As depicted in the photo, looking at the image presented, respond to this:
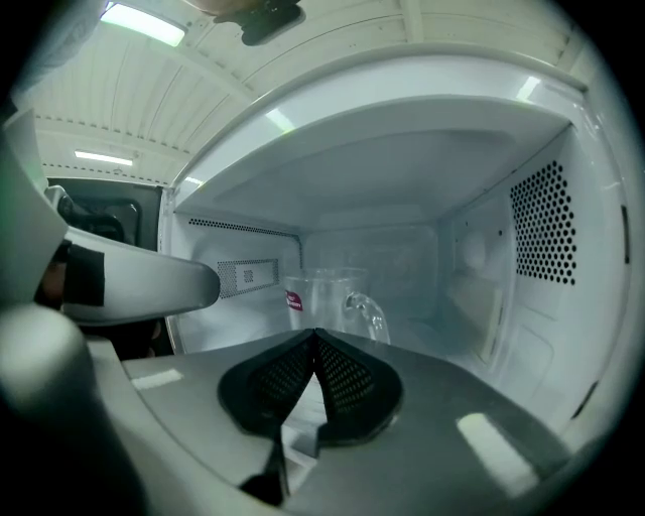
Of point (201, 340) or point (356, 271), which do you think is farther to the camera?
point (356, 271)

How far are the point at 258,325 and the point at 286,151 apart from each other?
0.255 m

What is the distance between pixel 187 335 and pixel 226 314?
0.067m

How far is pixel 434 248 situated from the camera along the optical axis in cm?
22.6

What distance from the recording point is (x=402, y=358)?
2.49 inches

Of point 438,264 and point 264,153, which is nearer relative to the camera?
point 264,153

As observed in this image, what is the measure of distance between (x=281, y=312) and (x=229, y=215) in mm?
206

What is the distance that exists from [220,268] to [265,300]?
107 mm

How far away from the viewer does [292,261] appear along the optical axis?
326mm

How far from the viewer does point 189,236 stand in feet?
0.438

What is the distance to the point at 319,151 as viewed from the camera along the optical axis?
0.062 m

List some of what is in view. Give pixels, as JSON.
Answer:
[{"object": "clear glass cup", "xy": [326, 298]}, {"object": "perforated vent", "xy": [544, 218]}]

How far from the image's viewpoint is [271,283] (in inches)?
11.31

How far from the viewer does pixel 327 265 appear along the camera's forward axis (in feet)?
1.066

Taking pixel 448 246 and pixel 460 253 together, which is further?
pixel 448 246

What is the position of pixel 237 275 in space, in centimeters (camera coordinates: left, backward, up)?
(13.0, -21.9, -3.1)

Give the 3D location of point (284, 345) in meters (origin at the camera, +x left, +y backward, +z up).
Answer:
(0.022, -0.082, -0.053)

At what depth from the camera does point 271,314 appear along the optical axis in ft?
0.875
